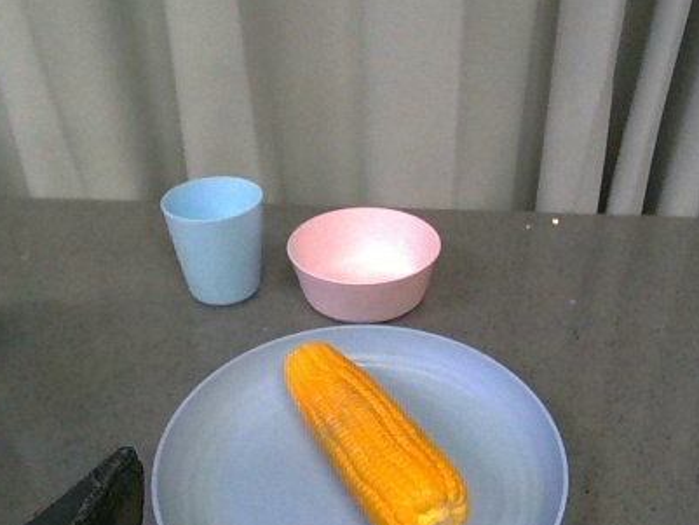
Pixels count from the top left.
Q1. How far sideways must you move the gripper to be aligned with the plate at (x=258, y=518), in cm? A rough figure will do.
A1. left 7 cm

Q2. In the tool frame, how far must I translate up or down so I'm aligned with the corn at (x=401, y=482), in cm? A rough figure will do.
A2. down 17 cm

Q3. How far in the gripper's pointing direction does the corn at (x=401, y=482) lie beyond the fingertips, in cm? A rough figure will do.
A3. 18 cm

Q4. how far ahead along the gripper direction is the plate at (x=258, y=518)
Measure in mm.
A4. 193 mm

